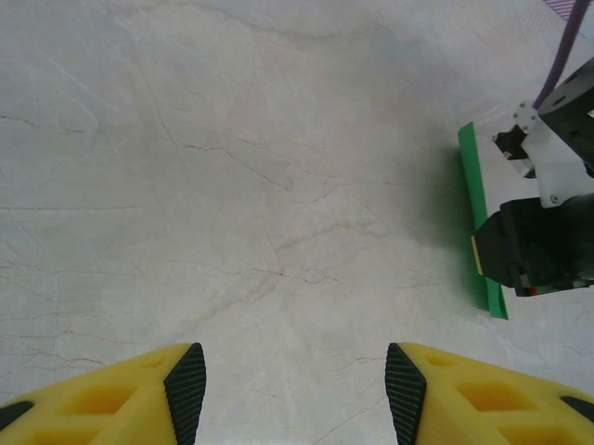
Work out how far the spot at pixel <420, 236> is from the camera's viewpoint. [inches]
14.1 inches.
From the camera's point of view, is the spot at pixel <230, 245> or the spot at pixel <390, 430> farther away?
The spot at pixel <390, 430>.
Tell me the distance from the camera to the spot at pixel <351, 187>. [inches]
12.8 inches.
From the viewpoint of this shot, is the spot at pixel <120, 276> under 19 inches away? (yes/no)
Yes.
